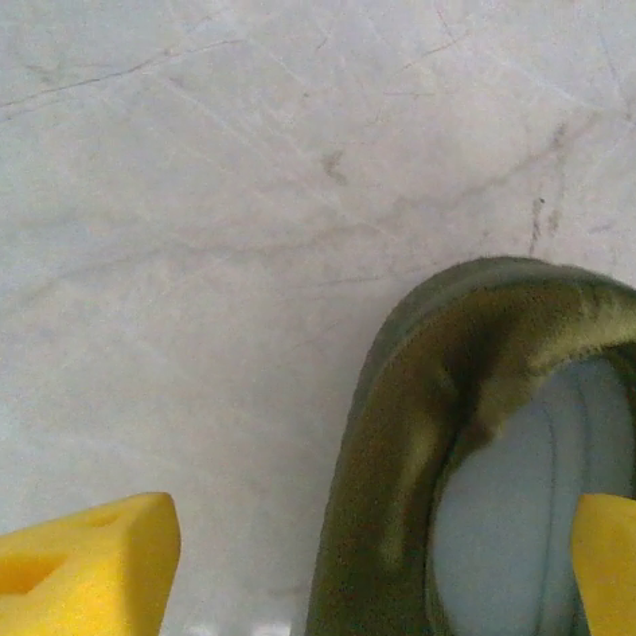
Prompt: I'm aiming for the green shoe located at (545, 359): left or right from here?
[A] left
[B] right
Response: B

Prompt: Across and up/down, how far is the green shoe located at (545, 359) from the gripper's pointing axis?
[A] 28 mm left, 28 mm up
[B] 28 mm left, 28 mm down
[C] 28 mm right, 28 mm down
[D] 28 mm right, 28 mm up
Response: D

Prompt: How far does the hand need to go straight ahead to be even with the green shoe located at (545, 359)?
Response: 9 mm.

